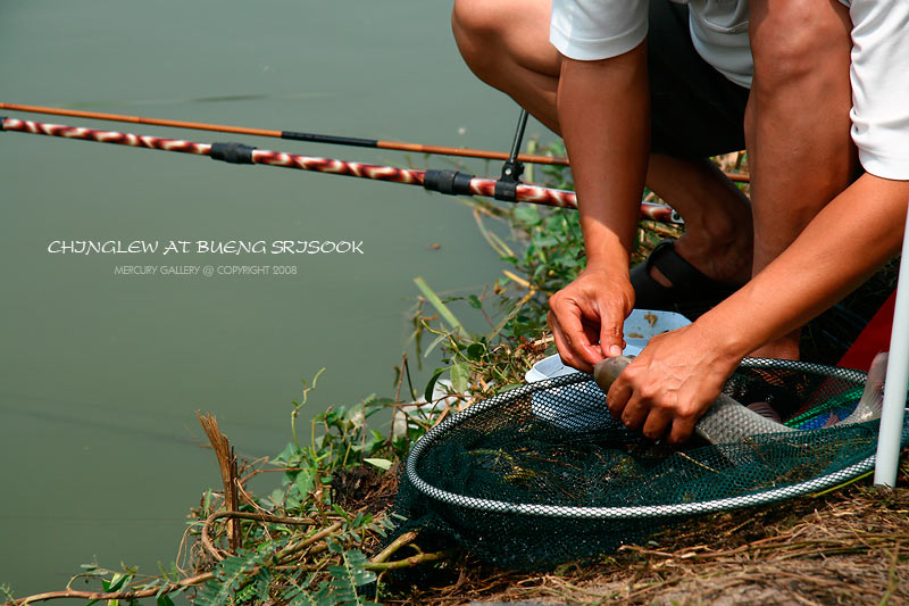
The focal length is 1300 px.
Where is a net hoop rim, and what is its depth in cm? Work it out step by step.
Position in the image: (640, 508)
Opposite edges: (405, 471), (906, 437)
Size in the image = √((906 − 405)² + (471 − 437)²) = 502 px
True size ≈ 41.5 cm
Depth = focal length × true size / size in the image = 1300 × 41.5 / 502 = 107.5 cm
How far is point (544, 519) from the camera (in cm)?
108.1
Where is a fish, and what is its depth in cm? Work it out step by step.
Position in the image: (748, 418)
Opposite edges: (598, 384), (882, 407)
Size in the image = √((882 − 598)² + (407 − 384)²) = 285 px
True size ≈ 25.4 cm
Depth = focal length × true size / size in the image = 1300 × 25.4 / 285 = 115.9 cm
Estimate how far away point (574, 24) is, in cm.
133.4
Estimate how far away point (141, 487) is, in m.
1.640
